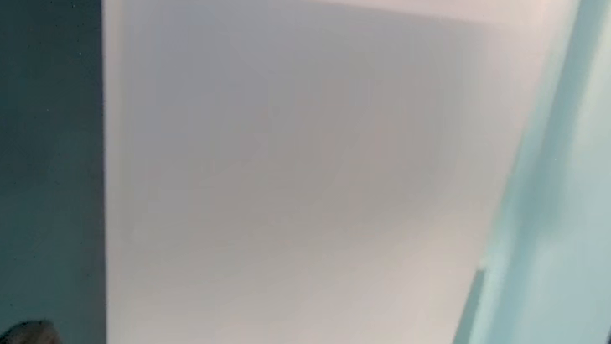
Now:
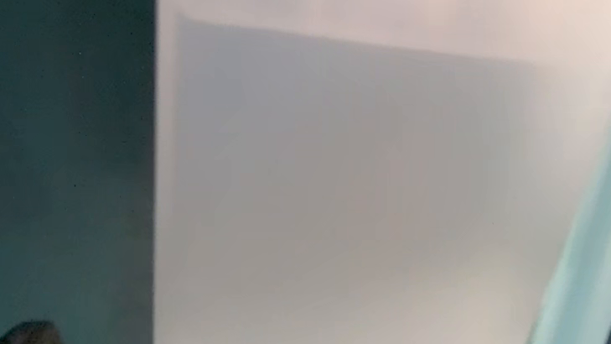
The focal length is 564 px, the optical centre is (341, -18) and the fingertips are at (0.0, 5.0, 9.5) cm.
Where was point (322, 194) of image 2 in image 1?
[270, 149]
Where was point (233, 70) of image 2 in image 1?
[180, 22]
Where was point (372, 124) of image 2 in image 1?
[317, 79]
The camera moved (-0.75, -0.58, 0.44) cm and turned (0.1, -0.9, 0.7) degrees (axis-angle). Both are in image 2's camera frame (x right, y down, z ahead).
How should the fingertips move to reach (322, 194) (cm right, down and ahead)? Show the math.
In image 1: (270, 149)
Lens distortion: small
Without the rotation = (270, 149) rotated by (-0.1, 0.9, -0.7) degrees = (281, 151)
Parallax in y = 151 - 194 = -43 px
Pixels from centre = 151 - (-18) = 169 px
Depth = (focal length × move down - pixels from centre × move ahead) / parallax = (564 × (-0.58) - 169 × 0.44) / (-43) = (-327.12 - 74.36) / (-43) = -401.48 / (-43) = 9.3 cm
Right of the camera ≈ -0.3 cm
Down from the camera ≈ 3.3 cm
From the fingertips = (right, down, depth) - fingertips = (-0.3, 3.3, 9.3) - (0.0, 5.0, 9.5) = (-0.3, -1.7, -0.2) cm
Between the fingers? maybe
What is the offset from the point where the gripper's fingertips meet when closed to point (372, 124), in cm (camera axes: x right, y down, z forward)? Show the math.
In image 1: (317, 79)
Lens distortion: small
Without the rotation = (317, 79) rotated by (-0.1, 0.9, -0.7) degrees = (327, 80)
Parallax in x = 327 - 372 = -45 px
Pixels from centre = 327 - 341 = -14 px
Depth = (focal length × move right - pixels from centre × move ahead) / parallax = (564 × (-0.75) - (-14) × 0.44) / (-45) = (-423 - (-6.16)) / (-45) = -416.84 / (-45) = 9.3 cm
Right of the camera = (x - centre x) × depth / focal length = (372 - 341) × 9.3 / 564 = 0.5 cm
Down from the camera = (y - centre y) × depth / focal length = (124 - (-18)) × 9.3 / 564 = 2.3 cm
From the fingertips = (right, down, depth) - fingertips = (0.5, 2.3, 9.3) - (0.0, 5.0, 9.5) = (0.5, -2.7, -0.2) cm
Between the fingers? no
